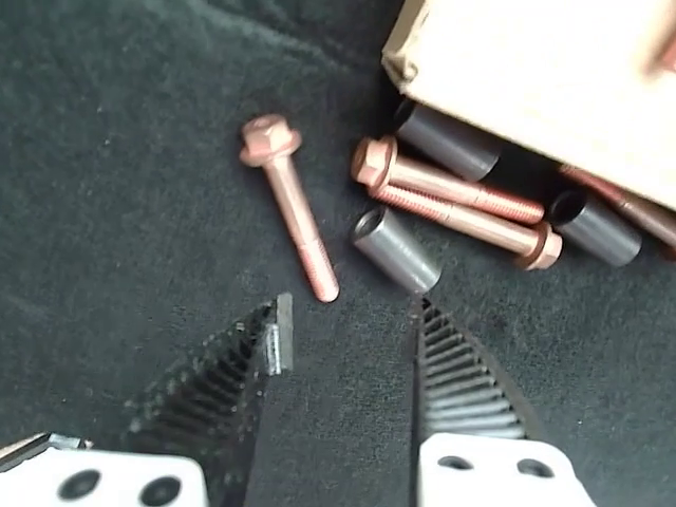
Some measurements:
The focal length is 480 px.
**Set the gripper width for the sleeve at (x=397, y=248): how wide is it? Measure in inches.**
About 0.6 inches

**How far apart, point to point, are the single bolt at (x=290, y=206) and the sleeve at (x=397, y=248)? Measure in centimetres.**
About 4.0 centimetres

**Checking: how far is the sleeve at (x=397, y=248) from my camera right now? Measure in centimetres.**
About 16.8 centimetres

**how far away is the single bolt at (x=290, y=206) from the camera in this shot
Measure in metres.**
About 0.162 metres

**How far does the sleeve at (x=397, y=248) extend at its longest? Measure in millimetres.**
About 37 millimetres

